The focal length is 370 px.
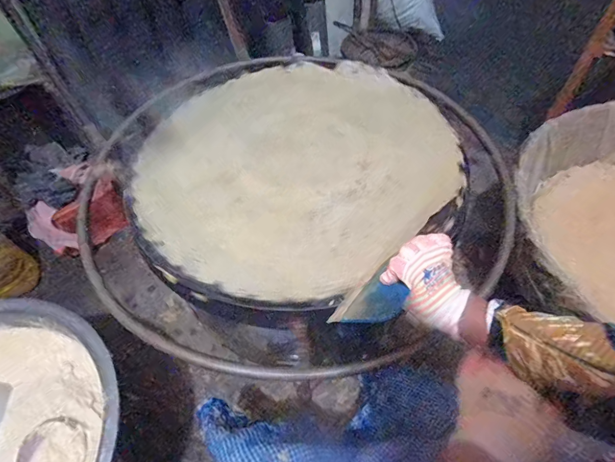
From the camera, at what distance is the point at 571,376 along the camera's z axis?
0.357 metres

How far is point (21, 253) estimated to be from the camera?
114.4 centimetres

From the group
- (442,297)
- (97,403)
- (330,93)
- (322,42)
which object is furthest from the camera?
(322,42)

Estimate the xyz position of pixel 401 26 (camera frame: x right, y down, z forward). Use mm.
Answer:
(457, -978, 1819)

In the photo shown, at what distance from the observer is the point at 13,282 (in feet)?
3.652

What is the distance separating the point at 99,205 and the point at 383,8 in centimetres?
161.9

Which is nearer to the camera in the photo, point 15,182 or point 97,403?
point 97,403

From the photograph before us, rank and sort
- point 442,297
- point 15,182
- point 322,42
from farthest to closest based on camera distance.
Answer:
point 322,42, point 15,182, point 442,297

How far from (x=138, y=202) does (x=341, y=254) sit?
0.373 metres

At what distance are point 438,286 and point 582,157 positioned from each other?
0.850 meters

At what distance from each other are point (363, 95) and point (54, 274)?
108.0 centimetres

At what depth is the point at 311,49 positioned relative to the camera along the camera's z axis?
1.359 meters

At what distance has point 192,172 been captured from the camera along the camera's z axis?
0.707 metres

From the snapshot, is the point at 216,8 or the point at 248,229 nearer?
the point at 248,229

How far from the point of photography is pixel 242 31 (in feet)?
3.807

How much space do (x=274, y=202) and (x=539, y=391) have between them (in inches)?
18.42

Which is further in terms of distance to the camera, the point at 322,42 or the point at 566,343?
the point at 322,42

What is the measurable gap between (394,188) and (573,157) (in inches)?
26.65

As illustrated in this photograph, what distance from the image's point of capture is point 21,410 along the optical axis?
25.89 inches

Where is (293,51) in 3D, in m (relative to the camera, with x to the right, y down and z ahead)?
(-0.046, -0.618, 1.308)

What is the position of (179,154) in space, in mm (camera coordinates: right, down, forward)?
(-250, -150, 738)

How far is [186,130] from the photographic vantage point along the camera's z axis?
2.556 ft

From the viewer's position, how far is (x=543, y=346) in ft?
1.251
